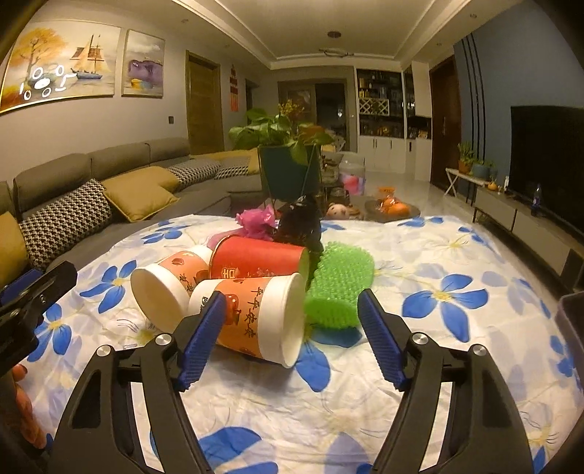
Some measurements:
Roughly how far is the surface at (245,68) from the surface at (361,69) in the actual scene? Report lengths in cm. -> 242.9 cm
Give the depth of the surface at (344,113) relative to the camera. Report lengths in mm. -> 4294 mm
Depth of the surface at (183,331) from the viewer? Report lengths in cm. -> 7.6 cm
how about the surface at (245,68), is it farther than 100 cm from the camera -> yep
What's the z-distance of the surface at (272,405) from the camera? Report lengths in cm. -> 12.5 cm
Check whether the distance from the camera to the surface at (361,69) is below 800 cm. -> yep
